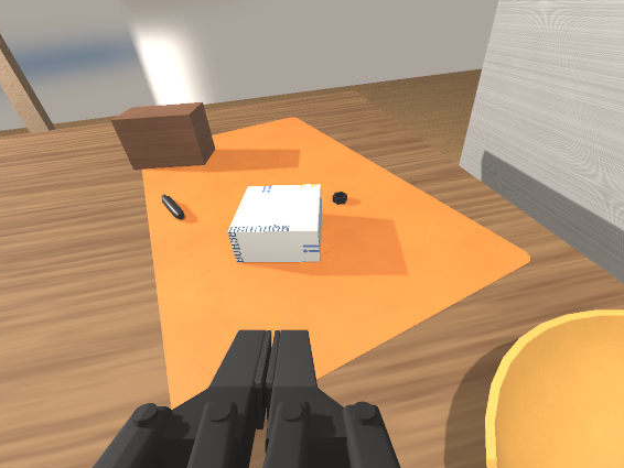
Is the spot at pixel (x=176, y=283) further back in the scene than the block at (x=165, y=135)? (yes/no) no
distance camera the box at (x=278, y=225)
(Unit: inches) Close to 8.7 in.
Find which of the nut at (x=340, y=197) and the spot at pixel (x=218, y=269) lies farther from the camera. I'd go with the nut at (x=340, y=197).
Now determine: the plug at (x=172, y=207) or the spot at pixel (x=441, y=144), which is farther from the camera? The spot at pixel (x=441, y=144) is the more distant one.
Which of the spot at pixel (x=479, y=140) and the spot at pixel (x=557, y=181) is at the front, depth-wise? Looks like the spot at pixel (x=557, y=181).
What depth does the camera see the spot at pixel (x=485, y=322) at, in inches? 7.3 in, roughly.
